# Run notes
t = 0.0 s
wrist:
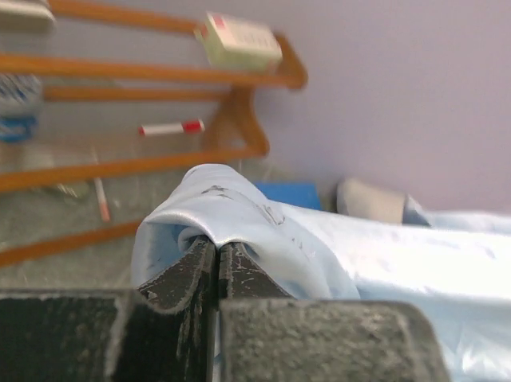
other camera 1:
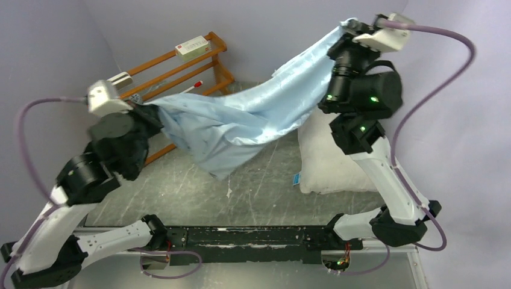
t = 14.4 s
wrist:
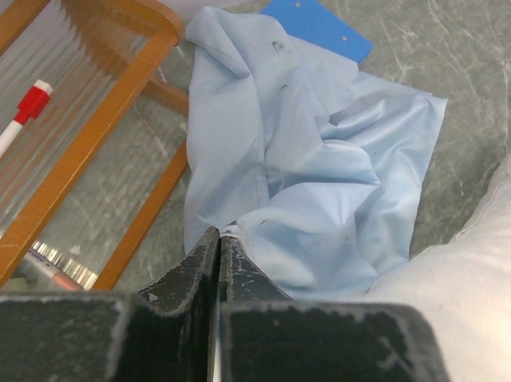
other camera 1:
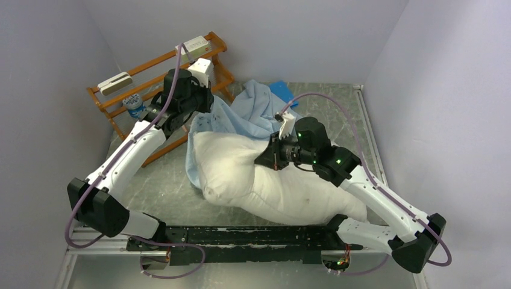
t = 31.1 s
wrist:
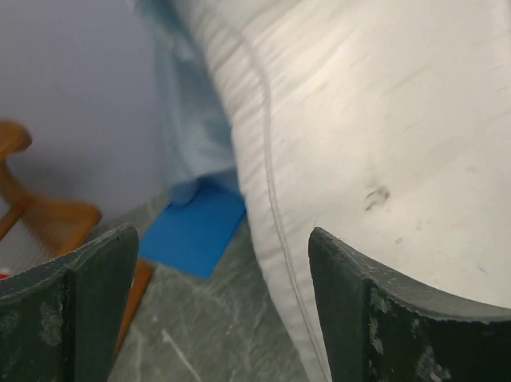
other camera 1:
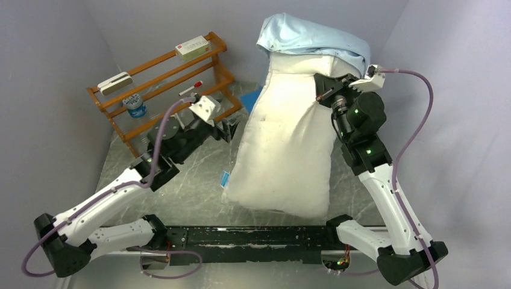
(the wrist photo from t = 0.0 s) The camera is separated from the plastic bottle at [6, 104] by 34 cm.
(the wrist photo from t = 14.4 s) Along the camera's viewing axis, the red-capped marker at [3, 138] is 26 cm out.
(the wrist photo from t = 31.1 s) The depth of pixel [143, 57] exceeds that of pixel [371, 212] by 37 cm.
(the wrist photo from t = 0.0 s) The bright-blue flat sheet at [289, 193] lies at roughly 84 cm from the camera.
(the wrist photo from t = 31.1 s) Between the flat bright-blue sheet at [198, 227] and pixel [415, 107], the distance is 49 cm.
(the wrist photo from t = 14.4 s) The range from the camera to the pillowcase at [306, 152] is 40 cm.
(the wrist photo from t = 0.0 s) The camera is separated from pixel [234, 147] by 66 cm.
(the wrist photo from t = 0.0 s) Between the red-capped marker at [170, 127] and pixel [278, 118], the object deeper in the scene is pixel [278, 118].
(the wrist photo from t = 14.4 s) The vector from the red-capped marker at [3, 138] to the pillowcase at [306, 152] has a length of 30 cm.
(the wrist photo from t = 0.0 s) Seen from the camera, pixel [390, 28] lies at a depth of 59 cm.
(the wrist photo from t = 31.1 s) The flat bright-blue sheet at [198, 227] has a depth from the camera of 65 cm.
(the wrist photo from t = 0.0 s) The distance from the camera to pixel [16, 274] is 45 cm.
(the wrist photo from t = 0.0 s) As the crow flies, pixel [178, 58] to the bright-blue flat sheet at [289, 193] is 48 cm.
